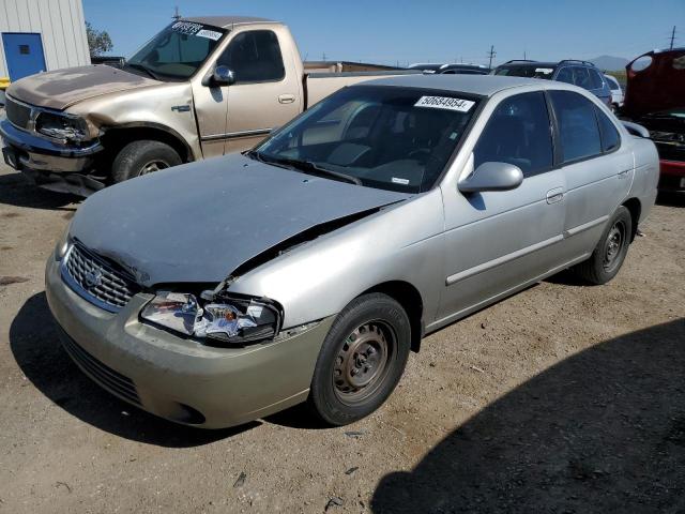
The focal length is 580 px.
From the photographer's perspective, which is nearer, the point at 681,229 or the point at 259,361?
the point at 259,361

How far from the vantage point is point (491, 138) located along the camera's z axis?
3475 mm

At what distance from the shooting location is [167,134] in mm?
5938

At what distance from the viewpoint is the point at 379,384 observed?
304 cm

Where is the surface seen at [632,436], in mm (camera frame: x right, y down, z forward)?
(1489, 922, 2971)

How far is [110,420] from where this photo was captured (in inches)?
114

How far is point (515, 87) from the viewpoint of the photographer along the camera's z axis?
3779 mm

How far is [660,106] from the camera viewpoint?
25.6 feet

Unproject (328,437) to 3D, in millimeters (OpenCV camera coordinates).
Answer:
(-72, 895, 2865)

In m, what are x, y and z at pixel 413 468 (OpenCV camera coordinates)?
(0.33, 0.98, 2.68)

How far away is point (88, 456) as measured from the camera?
8.69 ft

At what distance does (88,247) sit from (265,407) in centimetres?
119

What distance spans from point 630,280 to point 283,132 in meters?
3.35

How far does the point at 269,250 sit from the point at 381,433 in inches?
44.5

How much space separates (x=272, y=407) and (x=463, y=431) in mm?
1060

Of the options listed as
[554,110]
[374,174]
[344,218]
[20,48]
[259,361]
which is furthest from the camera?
[20,48]

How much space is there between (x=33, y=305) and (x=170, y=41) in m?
3.88

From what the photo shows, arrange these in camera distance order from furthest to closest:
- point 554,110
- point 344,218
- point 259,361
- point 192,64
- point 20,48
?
point 20,48 > point 192,64 > point 554,110 > point 344,218 > point 259,361

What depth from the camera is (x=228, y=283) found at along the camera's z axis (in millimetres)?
2400

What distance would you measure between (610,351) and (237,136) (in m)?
4.34

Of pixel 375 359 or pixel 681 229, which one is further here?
pixel 681 229

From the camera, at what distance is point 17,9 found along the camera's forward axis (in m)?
16.4

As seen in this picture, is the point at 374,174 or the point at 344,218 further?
the point at 374,174
